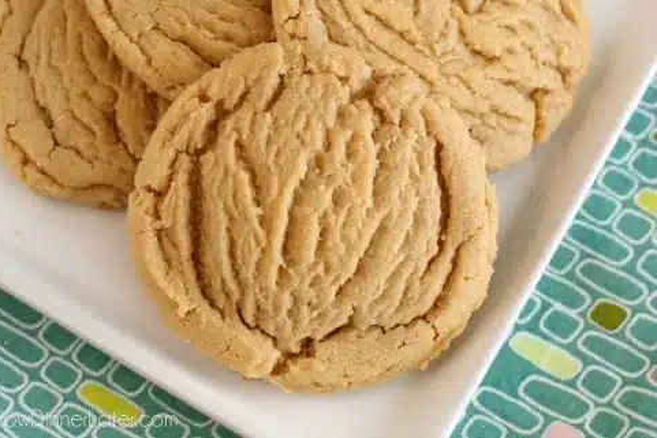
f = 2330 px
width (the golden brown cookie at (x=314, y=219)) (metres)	0.083
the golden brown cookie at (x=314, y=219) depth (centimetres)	52.1
